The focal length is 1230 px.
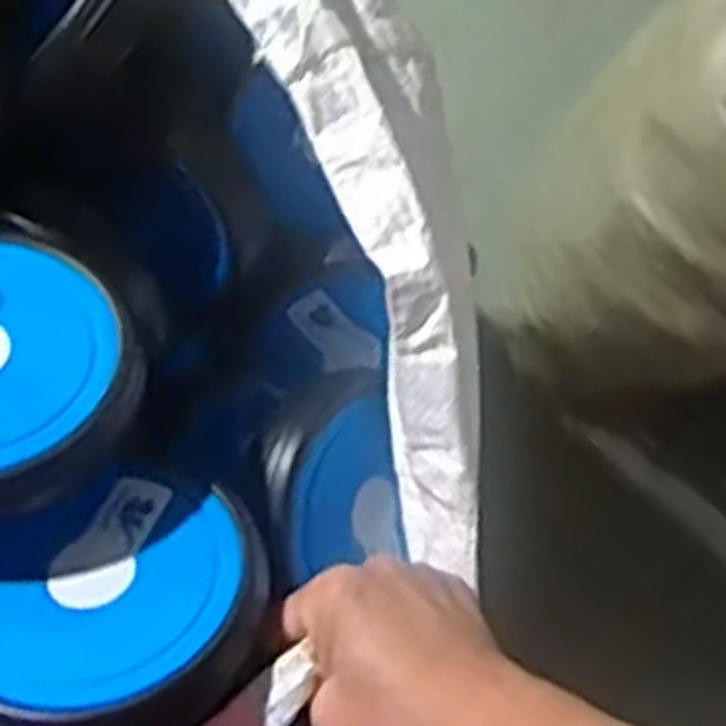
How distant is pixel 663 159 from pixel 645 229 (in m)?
0.08

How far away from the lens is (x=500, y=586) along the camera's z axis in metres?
1.49

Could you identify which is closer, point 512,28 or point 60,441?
point 60,441

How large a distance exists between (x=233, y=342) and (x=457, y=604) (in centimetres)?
21.8

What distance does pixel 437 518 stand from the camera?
1.784 ft

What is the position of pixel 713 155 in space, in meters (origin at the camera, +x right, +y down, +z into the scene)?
(0.272, -0.161, 0.933)

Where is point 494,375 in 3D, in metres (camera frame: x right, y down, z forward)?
(0.153, 0.015, 1.422)

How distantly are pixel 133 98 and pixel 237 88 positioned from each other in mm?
54

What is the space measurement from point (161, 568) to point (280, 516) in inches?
3.00

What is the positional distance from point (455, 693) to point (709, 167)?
60.1cm

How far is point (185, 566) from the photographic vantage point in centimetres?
50.7

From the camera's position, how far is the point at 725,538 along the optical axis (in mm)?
1381

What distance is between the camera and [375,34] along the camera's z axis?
59.4 cm

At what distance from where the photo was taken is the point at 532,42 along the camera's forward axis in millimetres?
1775

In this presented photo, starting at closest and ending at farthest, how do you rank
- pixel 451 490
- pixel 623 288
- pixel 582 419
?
pixel 451 490
pixel 623 288
pixel 582 419

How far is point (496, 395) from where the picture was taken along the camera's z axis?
4.708 ft

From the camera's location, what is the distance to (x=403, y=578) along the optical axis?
1.669ft

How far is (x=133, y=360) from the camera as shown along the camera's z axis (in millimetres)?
514

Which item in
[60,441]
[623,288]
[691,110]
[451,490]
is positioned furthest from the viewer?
[623,288]

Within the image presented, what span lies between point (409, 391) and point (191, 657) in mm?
139

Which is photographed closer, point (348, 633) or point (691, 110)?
point (348, 633)

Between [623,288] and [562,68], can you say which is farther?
[562,68]

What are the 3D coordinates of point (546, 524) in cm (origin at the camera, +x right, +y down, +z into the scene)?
(21.9, 19.2, 146.3)
